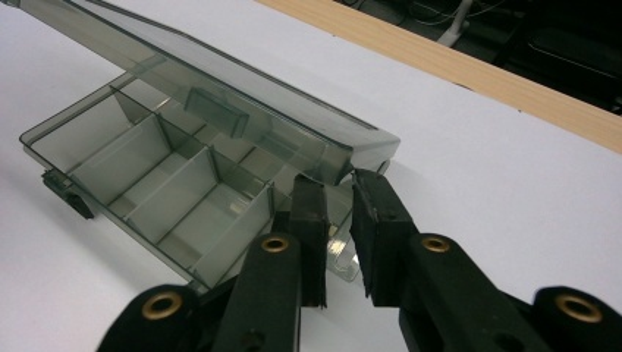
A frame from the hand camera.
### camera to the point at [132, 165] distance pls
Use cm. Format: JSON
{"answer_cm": 21.8}

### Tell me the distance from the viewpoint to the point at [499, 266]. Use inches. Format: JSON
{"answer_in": 8.3}

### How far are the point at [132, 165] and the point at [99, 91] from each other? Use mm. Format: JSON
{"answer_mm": 58}

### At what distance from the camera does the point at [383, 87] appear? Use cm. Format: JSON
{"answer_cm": 30.4}

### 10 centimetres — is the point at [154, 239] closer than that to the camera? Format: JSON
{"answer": false}

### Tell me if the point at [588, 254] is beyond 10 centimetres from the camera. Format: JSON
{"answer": true}

